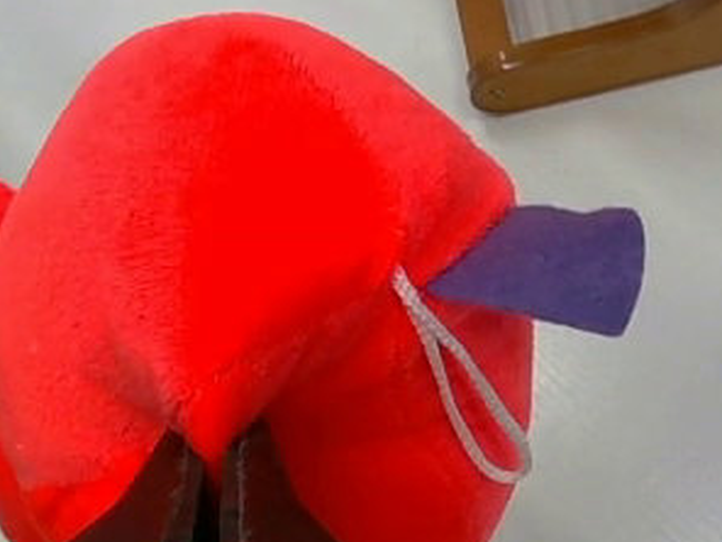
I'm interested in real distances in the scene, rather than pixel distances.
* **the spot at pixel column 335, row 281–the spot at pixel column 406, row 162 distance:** 25 millimetres
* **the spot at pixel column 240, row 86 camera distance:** 154 millimetres
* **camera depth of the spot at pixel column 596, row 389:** 403 millimetres
